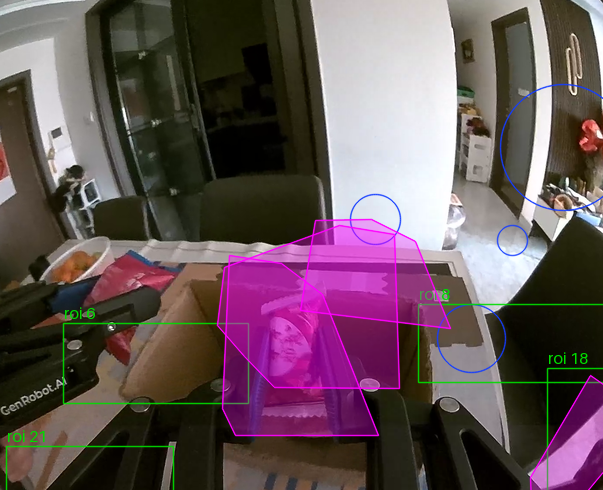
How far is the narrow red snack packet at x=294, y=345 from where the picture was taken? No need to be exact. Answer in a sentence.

The estimated depth of the narrow red snack packet at x=294, y=345 from the camera is 4 in.

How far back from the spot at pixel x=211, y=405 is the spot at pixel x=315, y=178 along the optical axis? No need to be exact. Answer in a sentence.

The distance from the camera to the spot at pixel x=315, y=178 minus the distance to the spot at pixel x=211, y=405 comes out to 24 in.

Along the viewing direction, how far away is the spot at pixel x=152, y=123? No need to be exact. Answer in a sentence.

From the lens, the spot at pixel x=152, y=123 is about 57 in away.

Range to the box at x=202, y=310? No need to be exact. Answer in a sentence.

Relative to the camera, the box at x=202, y=310 sits at a depth of 11 in.

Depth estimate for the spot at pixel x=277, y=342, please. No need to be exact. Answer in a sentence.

Measured from the camera, the spot at pixel x=277, y=342 is 4 in away.

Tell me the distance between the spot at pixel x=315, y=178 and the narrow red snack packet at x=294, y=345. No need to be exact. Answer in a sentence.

The distance separating the spot at pixel x=315, y=178 and the narrow red snack packet at x=294, y=345 is roughly 24 in.

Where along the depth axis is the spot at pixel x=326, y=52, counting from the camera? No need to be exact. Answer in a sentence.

Measured from the camera, the spot at pixel x=326, y=52 is 37 in away.

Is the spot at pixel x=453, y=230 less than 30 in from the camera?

Nope

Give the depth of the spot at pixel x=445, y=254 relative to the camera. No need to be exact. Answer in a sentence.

The distance between the lens and the spot at pixel x=445, y=254 is 20 in.

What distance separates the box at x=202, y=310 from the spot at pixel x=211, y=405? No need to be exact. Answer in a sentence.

The distance of the box at x=202, y=310 from the spot at pixel x=211, y=405 is about 10 in.

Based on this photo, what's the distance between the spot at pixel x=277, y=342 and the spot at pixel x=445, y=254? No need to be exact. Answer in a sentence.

The estimated distance from the spot at pixel x=445, y=254 to the spot at pixel x=277, y=342 is 20 in.

